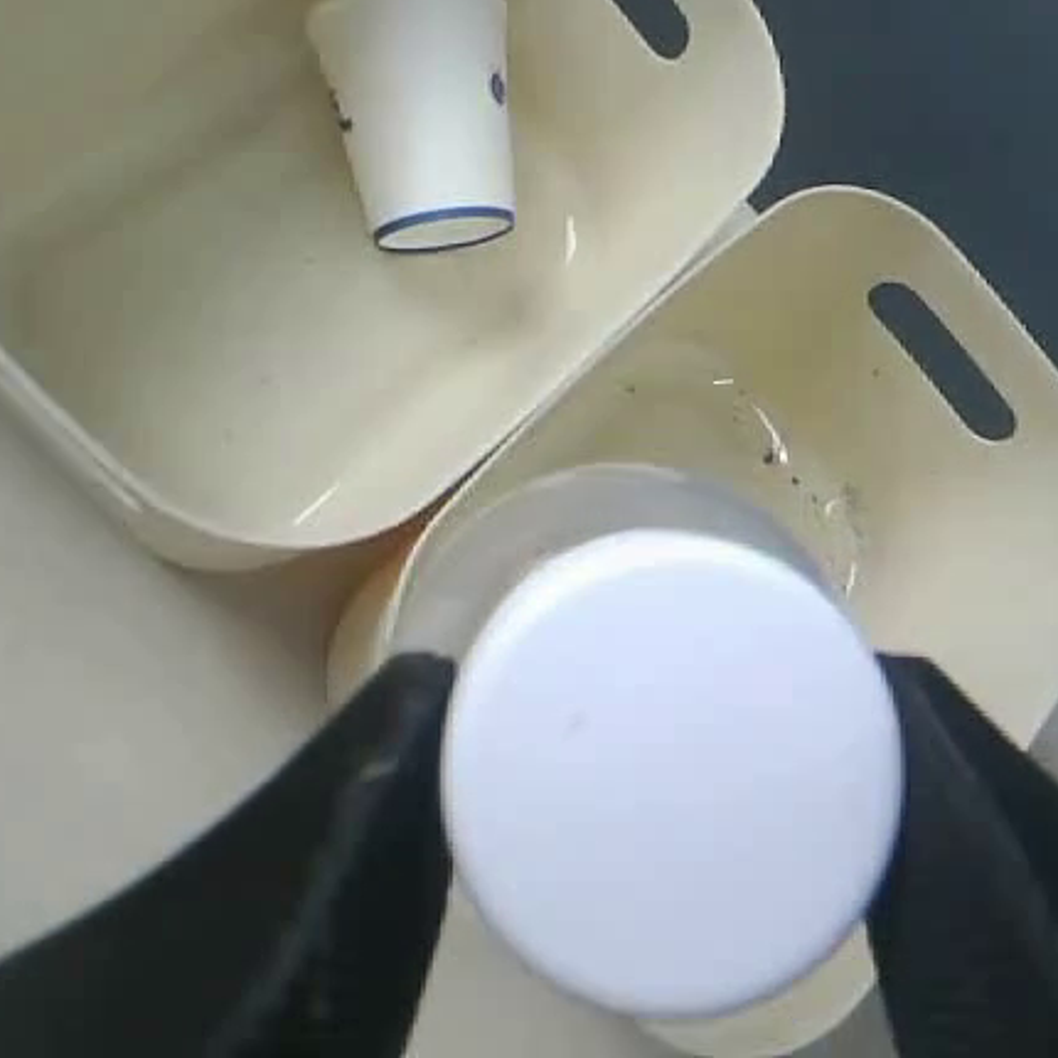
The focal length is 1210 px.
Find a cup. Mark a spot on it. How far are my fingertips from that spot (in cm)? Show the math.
Where the fingertips would meet: at (665, 737), depth ≈ 12.0 cm
Cup: at (417, 111), depth ≈ 43.3 cm
Forward = object depth − fingertip depth = 43.3 − 12.0 = 31.3 cm
Right of the fingertips ≈ -9.0 cm
Down from the fingertips ≈ -14.0 cm
Distance = √(forward² + right² + down²) = √(31.3² + (-9.0)² + (-14.0)²) = 35.4 cm
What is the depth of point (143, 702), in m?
0.407
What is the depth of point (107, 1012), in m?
0.063
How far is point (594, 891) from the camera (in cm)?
7.6
